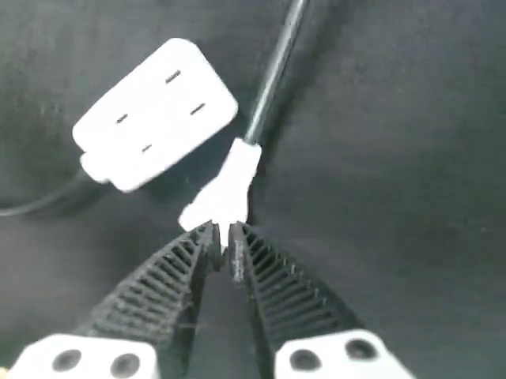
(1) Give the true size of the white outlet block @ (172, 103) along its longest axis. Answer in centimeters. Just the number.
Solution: 5.6
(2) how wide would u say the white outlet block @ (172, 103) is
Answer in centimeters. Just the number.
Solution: 3.0
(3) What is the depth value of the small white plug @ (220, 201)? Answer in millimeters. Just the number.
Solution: 124
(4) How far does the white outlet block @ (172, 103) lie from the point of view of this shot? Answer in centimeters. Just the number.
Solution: 11.2
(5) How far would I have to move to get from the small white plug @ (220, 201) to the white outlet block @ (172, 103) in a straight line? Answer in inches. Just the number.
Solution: 1.4
